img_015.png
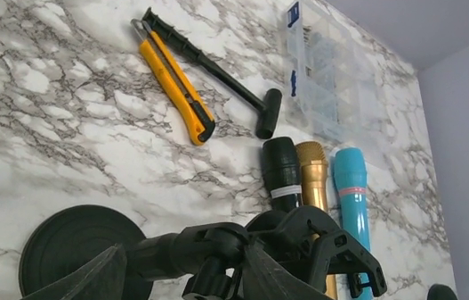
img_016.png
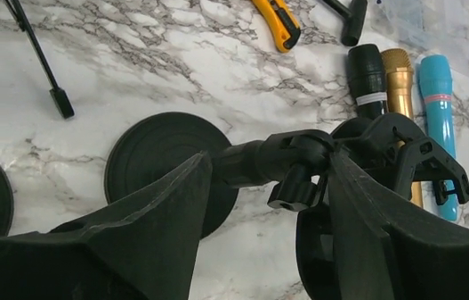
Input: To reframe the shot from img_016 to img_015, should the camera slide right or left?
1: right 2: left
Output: 1: right
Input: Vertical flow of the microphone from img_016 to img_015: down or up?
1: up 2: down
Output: 2: down
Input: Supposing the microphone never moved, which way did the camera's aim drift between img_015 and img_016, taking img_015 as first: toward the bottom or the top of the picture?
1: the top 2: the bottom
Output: 2: the bottom
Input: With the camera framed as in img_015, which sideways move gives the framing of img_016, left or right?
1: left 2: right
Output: 1: left
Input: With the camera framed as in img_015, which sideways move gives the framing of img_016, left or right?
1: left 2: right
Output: 1: left
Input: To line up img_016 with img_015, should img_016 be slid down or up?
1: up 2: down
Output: 2: down
